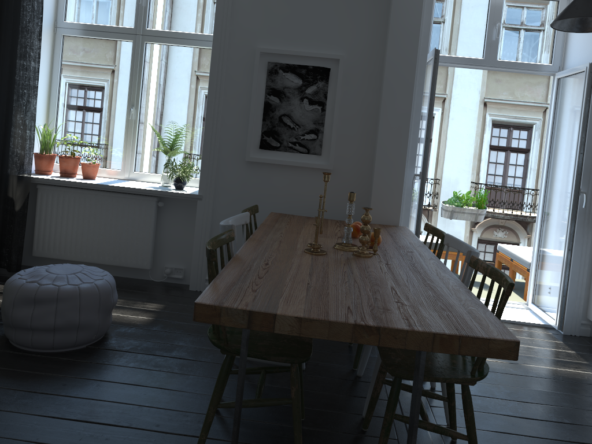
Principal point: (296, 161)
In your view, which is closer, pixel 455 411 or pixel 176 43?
pixel 455 411

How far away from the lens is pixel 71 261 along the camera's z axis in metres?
4.26

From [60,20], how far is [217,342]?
3.71 meters

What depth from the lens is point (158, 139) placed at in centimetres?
438

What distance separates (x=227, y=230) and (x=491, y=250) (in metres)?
11.3

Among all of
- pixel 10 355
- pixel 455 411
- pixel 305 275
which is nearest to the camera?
pixel 305 275

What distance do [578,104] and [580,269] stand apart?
11.6 m

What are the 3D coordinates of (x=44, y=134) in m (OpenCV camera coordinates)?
(-2.16, -0.23, 4.37)

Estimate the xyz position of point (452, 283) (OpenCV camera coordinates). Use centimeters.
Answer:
(67, 53, 219)

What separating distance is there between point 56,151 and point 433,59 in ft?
11.1

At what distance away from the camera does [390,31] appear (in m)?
3.73

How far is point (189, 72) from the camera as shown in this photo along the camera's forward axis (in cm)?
453

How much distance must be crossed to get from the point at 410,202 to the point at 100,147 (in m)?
2.77

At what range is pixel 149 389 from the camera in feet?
8.03

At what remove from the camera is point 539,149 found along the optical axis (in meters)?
12.0

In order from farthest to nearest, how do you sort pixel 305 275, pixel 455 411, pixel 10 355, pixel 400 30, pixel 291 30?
pixel 291 30, pixel 400 30, pixel 10 355, pixel 455 411, pixel 305 275

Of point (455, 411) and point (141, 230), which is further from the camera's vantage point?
point (141, 230)

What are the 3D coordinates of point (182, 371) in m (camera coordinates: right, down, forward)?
(-0.59, 1.10, 2.67)

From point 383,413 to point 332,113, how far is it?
221 centimetres

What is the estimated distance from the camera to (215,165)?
402 centimetres

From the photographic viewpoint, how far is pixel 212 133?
4.01 meters

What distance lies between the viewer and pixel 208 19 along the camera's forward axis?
14.8 feet

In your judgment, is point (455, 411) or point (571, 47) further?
point (571, 47)
